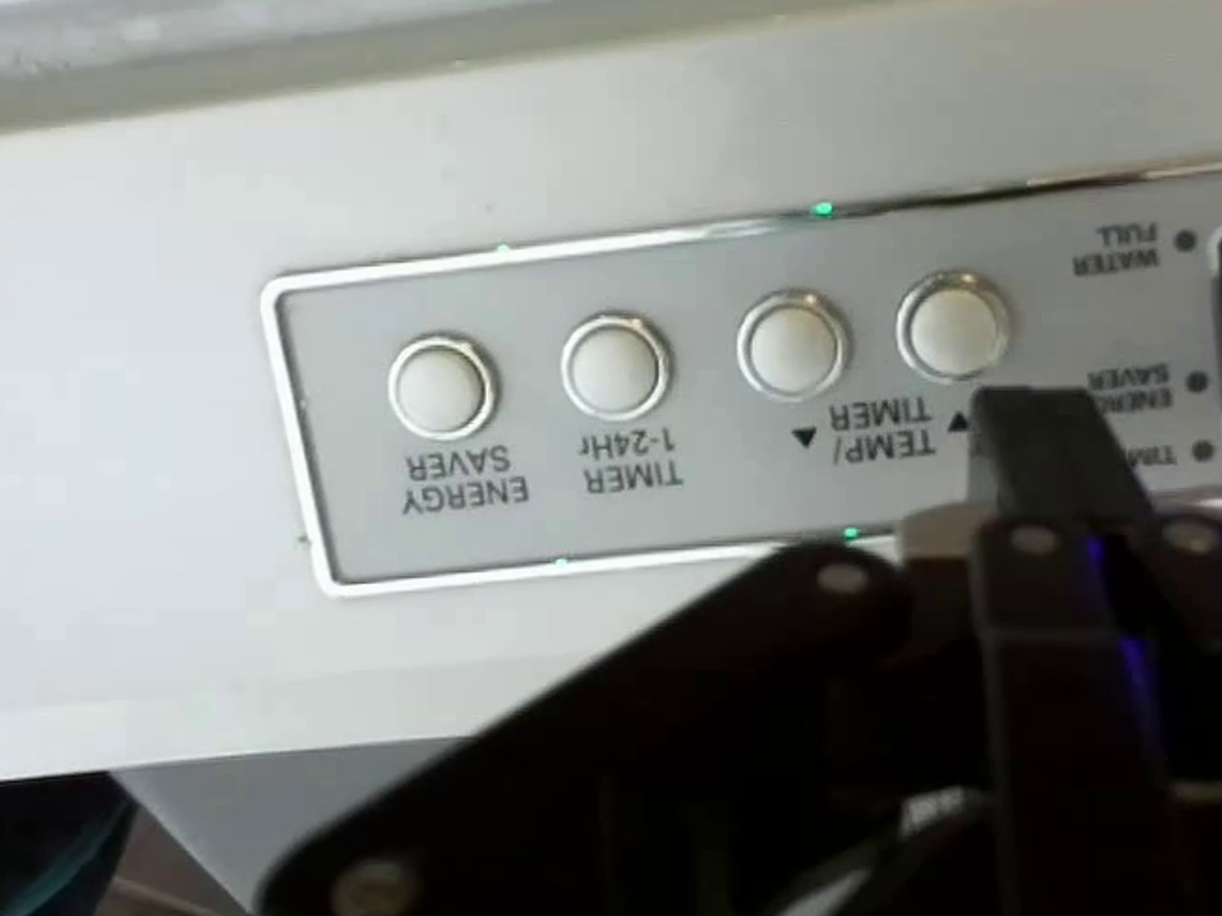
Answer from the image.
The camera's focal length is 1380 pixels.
(1) gripper aperture needed for the small button @ column 614, row 357?
Solution: 0.6 in
(2) What's the camera depth reading for the small button @ column 614, row 357?
A: 7.7 in
B: 3.9 in
Solution: A: 7.7 in
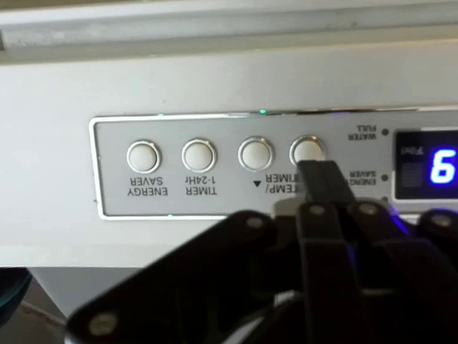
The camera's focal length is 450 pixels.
(3) gripper aperture needed for the white button @ column 143, row 156?
A: 0.6 in
B: 1.3 in
Solution: A: 0.6 in
(4) What's the camera depth reading for the small button @ column 257, row 155?
A: 7.8 in
B: 13.5 in
Solution: A: 7.8 in
